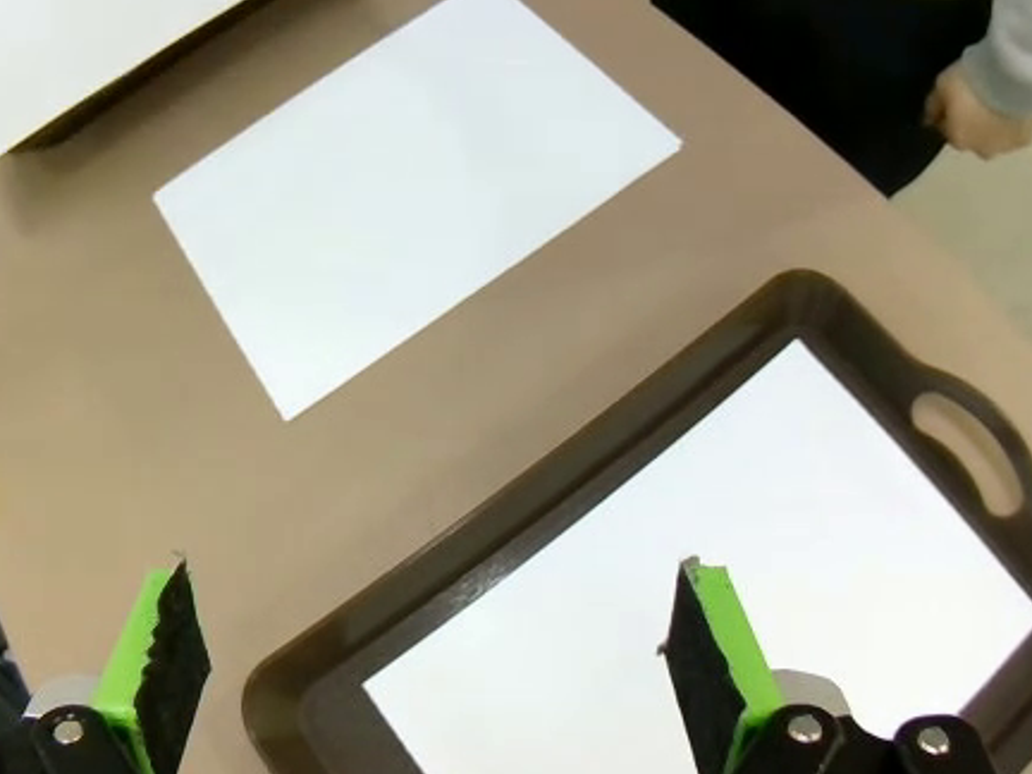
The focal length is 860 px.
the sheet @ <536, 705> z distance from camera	15.7 in
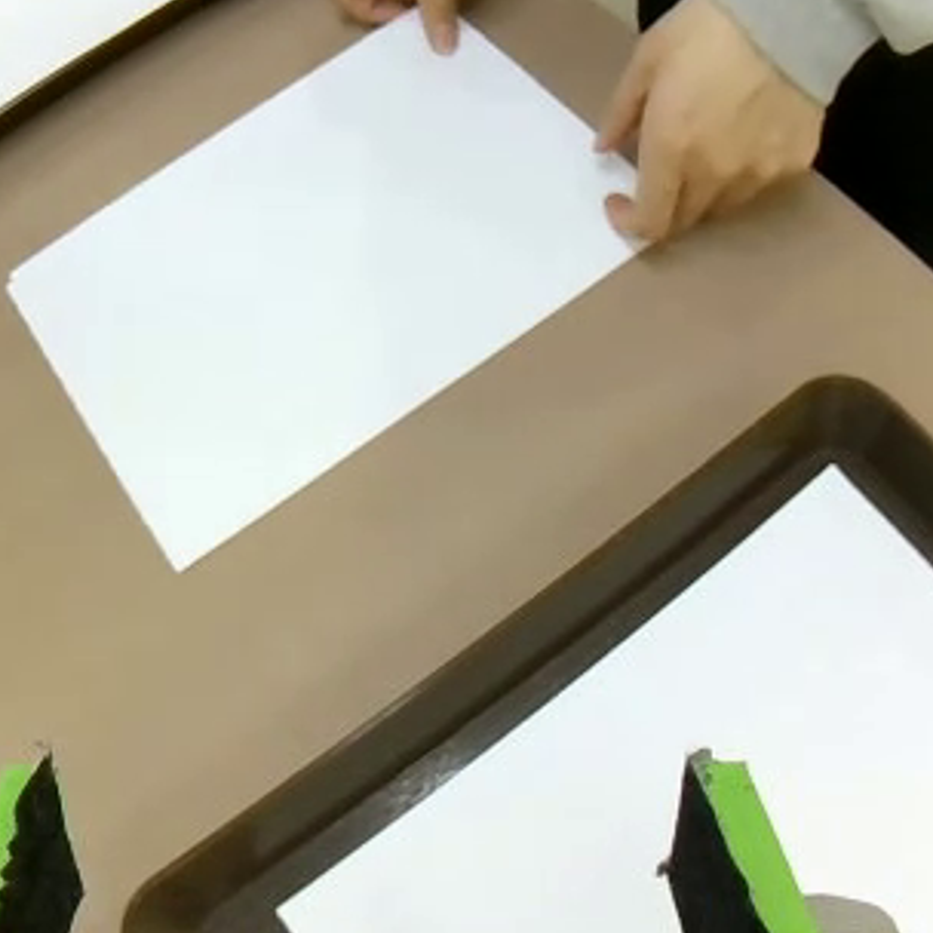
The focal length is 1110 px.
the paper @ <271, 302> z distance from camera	21.5 in
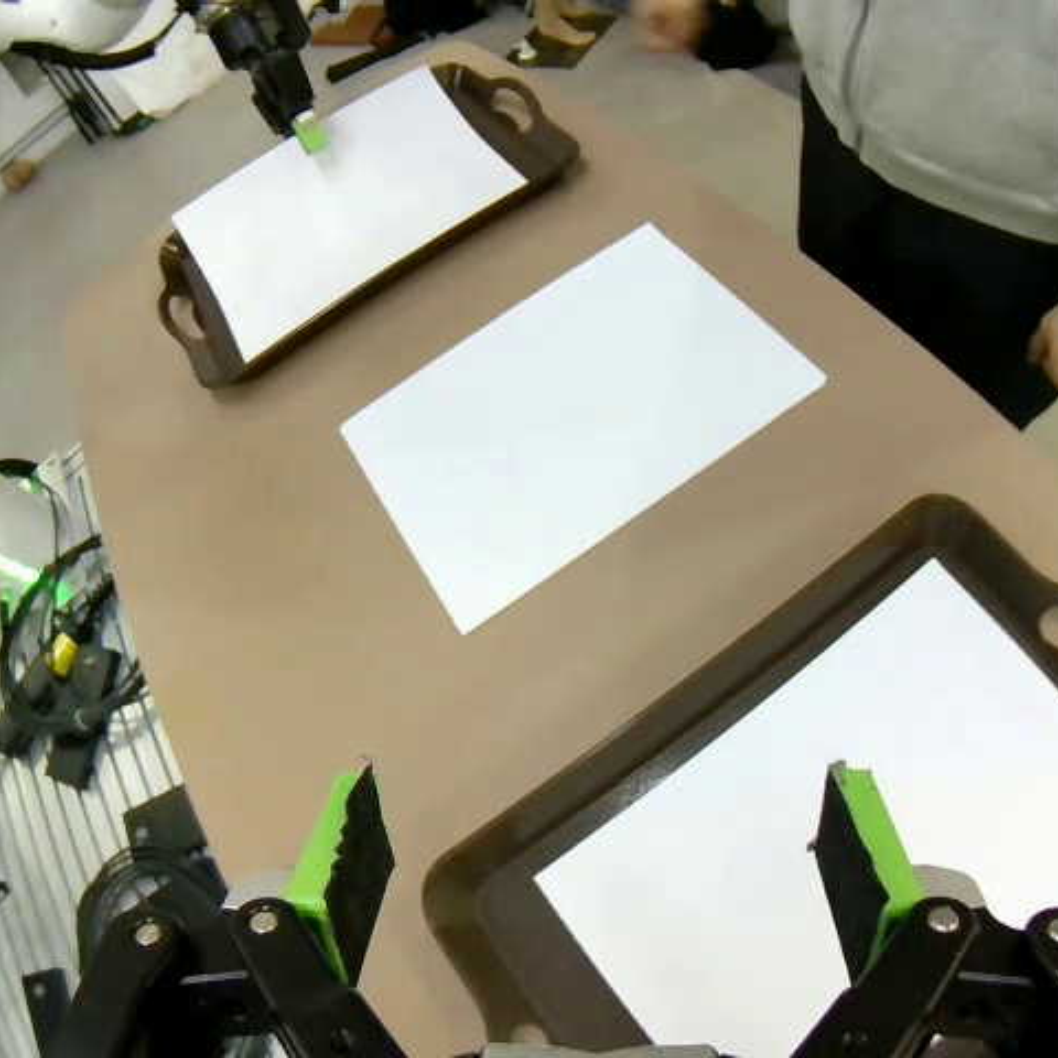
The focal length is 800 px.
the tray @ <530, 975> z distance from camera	15.5 in
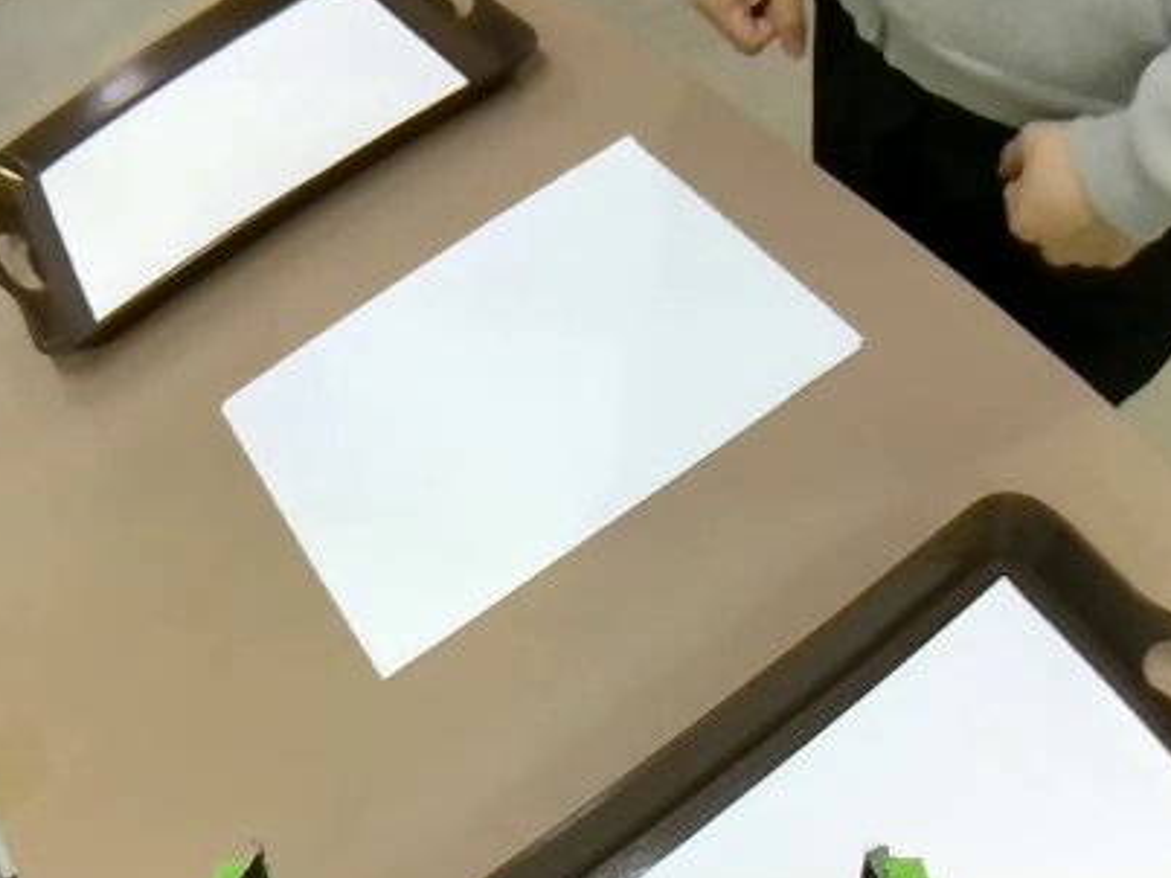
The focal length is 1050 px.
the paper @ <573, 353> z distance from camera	21.8 in
